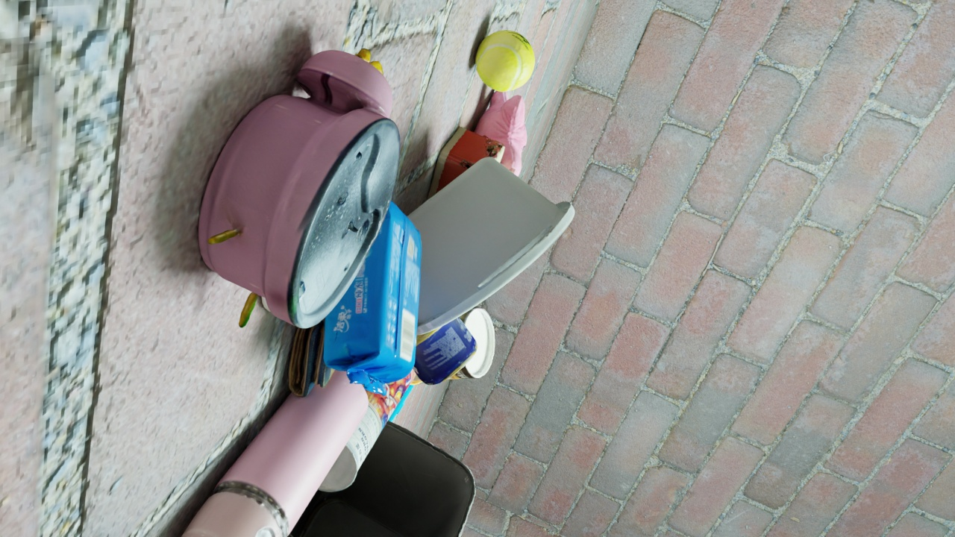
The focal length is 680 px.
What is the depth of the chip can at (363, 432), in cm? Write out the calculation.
Opposite edges: (412, 369), (336, 492)
Actual size across the view ≈ 16.4 cm
Apparent size = √((412 - 336)² + (492 - 369)²) = 145 px
Distance from the camera = focal length · actual size / apparent size = 680 · 16.4 / 145 = 76.9 cm
